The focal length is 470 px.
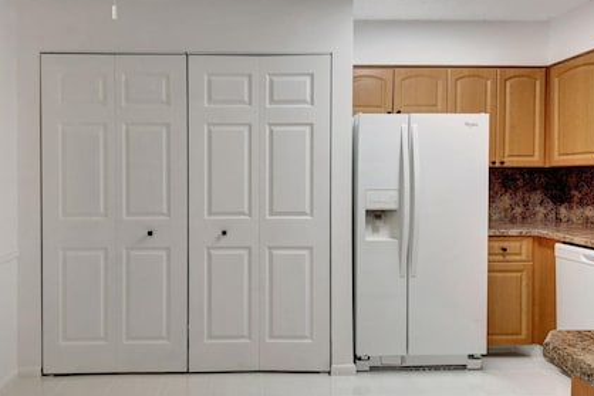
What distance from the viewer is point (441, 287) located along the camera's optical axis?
128 inches

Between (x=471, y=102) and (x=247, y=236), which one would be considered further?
(x=471, y=102)

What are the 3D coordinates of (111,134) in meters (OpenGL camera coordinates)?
(-1.20, 0.41, -2.91)

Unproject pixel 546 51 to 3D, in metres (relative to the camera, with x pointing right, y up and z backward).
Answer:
(1.95, 1.16, -3.88)

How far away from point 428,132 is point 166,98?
5.69ft

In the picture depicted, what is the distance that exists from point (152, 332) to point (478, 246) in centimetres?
223

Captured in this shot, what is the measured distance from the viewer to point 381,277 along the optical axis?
10.5ft

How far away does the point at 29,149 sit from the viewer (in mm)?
2845

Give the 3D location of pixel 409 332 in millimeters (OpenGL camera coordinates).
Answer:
(734, -890, -3231)

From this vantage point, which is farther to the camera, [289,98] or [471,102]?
[471,102]

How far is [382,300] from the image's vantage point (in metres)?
3.20

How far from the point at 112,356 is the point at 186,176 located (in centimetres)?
127

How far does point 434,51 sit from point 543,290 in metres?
1.95

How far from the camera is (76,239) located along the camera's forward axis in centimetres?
292

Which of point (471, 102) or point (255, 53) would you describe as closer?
point (255, 53)

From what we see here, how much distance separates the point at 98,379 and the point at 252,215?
145 cm

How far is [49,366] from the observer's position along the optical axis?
2928mm

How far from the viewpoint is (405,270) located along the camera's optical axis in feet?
10.5

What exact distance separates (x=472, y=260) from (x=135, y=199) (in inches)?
89.3

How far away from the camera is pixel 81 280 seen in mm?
2943

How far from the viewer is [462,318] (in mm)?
3287
